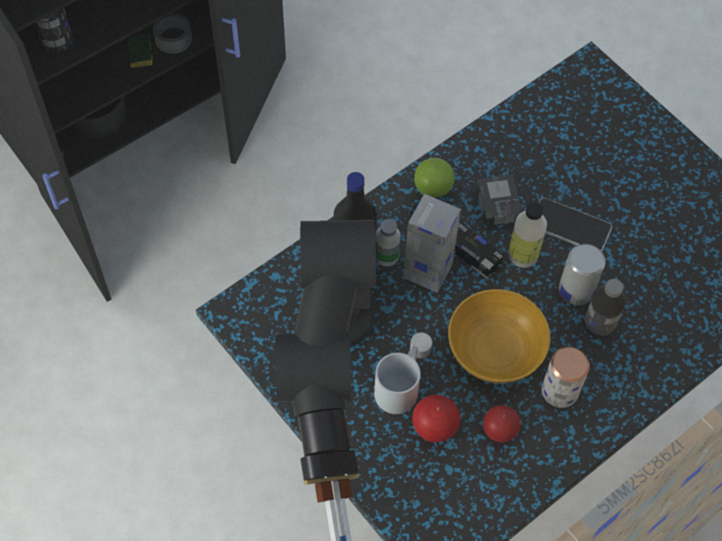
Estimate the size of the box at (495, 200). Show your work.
Physical size ≈ 7.4 cm
Edge pixels: (480, 204), (517, 195)
Size in pixels = √((517 - 480)² + (204 - 195)²) = 38 px
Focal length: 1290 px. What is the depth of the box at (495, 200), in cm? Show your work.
Depth = focal length × physical size / size in pixels = 1290 × 7.4 / 38 = 251.2 cm
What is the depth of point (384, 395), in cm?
221.8
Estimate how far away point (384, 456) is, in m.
2.235
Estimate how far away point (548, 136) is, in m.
2.560
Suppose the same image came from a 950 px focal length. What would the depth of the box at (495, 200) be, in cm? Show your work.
Depth = focal length × physical size / size in pixels = 950 × 7.4 / 38 = 185.0 cm
